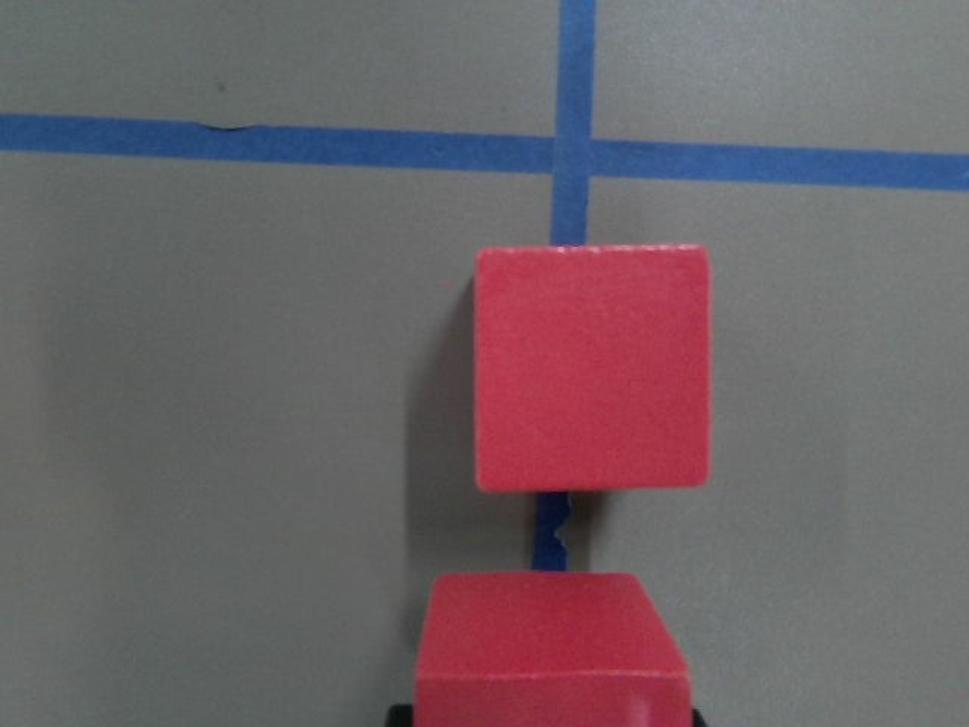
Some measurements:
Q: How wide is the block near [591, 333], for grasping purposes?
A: About 49mm.
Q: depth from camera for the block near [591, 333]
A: About 146mm.
